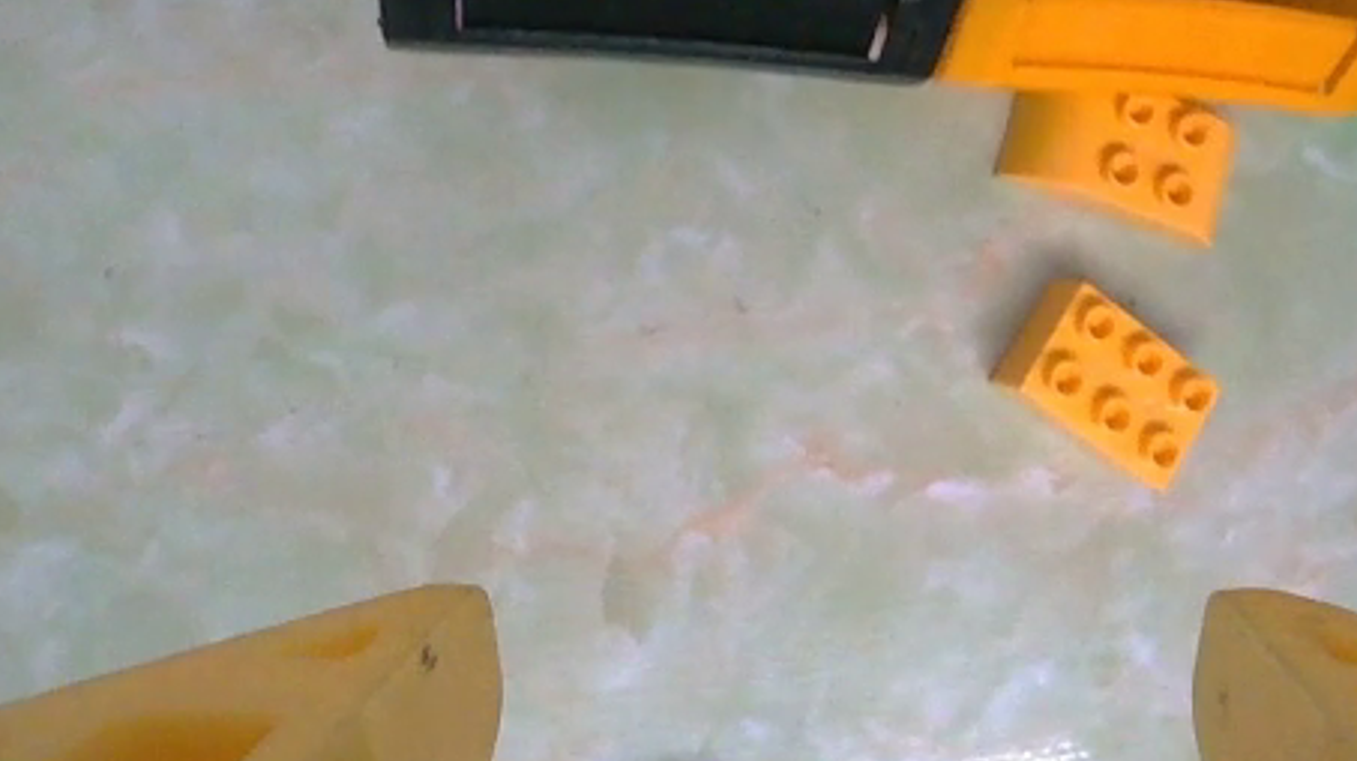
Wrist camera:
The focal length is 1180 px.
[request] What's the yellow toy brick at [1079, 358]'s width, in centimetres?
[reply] About 3.2 cm.
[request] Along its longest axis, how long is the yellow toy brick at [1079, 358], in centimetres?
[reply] About 5.2 cm.
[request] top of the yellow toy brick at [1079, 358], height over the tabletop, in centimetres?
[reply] About 2.3 cm.
